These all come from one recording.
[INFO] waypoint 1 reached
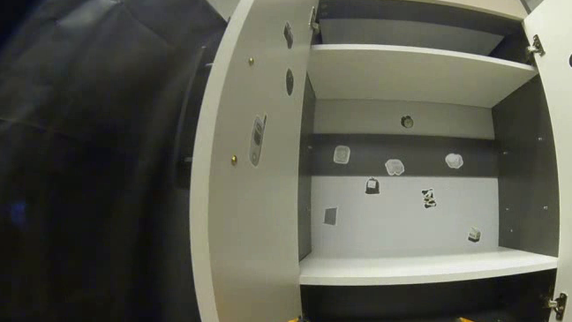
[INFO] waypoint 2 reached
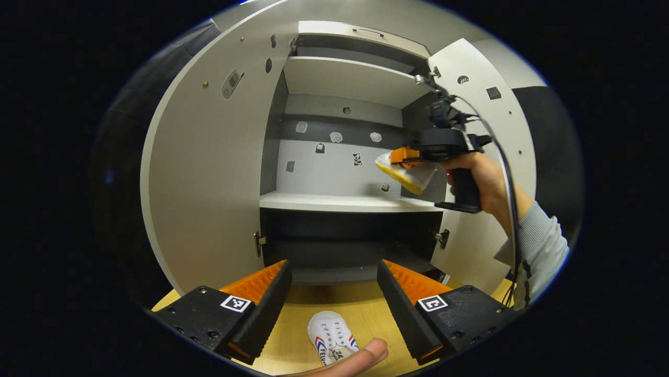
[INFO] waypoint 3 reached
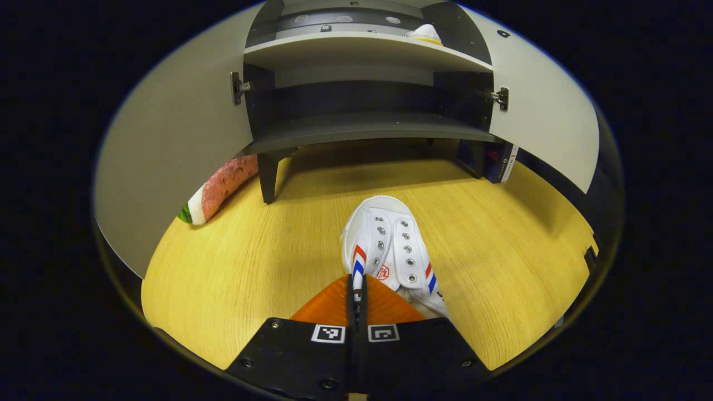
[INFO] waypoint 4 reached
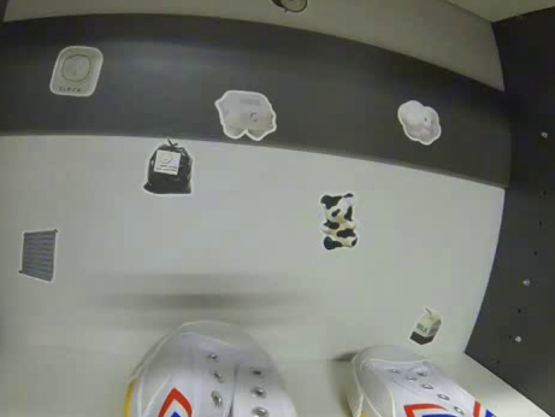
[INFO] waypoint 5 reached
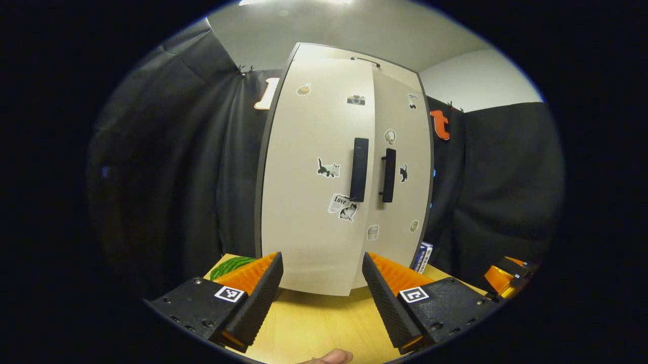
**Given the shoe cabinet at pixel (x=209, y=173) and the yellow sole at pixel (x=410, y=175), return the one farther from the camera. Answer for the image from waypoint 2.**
The yellow sole

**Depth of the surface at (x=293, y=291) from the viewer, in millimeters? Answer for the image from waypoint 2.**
411 mm

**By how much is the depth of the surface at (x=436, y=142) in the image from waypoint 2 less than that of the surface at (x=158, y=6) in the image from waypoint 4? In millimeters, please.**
97 mm

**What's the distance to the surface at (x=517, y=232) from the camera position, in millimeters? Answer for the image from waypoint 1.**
466 mm

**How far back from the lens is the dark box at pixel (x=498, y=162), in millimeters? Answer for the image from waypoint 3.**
308 mm

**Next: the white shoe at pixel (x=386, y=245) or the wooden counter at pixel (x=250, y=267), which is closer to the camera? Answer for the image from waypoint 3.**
The white shoe

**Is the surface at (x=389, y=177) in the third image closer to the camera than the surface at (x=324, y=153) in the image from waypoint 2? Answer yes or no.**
Yes

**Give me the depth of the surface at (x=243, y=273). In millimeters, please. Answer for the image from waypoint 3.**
186 mm

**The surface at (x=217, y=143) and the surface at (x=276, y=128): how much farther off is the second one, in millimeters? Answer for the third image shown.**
163 mm

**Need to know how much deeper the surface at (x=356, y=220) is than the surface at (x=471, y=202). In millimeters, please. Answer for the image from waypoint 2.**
435 mm

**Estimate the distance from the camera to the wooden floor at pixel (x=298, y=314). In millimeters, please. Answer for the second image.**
312 mm

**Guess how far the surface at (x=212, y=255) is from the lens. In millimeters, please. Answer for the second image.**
136 mm

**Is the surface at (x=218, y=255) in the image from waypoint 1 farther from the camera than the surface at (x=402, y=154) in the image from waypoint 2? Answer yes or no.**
No

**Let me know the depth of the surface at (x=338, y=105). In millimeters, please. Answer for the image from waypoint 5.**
352 mm

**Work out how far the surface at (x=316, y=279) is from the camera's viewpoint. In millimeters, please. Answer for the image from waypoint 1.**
381 mm

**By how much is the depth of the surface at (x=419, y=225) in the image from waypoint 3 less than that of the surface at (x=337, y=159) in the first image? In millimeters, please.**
465 mm

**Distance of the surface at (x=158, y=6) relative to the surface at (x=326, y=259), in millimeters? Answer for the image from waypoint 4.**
304 mm

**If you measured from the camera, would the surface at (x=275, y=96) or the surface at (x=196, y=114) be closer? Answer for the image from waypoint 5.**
The surface at (x=275, y=96)

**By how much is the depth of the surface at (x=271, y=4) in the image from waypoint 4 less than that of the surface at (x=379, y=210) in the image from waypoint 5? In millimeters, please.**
77 mm

